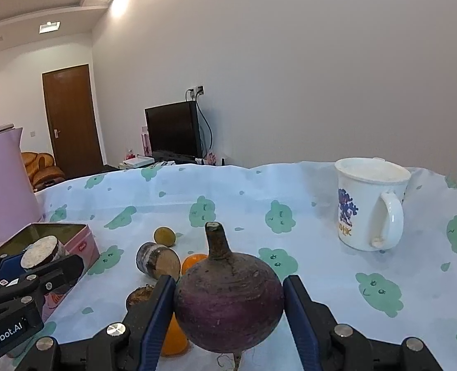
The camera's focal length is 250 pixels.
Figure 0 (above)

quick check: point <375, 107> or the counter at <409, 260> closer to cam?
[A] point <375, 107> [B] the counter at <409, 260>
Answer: [B]
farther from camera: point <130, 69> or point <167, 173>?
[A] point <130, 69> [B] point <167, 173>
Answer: [A]
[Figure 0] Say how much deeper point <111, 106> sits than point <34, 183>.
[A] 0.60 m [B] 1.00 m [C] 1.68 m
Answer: [A]
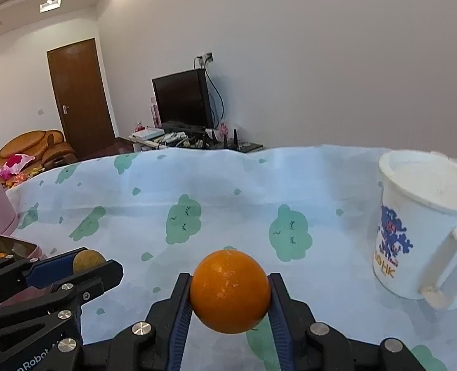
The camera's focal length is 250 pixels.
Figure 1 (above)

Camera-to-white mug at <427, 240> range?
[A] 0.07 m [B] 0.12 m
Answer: [B]
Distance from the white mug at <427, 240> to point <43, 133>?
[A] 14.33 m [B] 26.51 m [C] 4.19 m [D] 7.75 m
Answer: [C]
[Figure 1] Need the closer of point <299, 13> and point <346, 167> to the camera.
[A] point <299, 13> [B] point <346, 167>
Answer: [B]
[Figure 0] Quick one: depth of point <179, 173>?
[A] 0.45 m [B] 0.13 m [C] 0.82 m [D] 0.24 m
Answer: [A]
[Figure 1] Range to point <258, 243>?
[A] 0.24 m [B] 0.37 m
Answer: [A]
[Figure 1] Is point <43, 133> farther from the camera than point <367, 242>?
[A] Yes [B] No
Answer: [A]
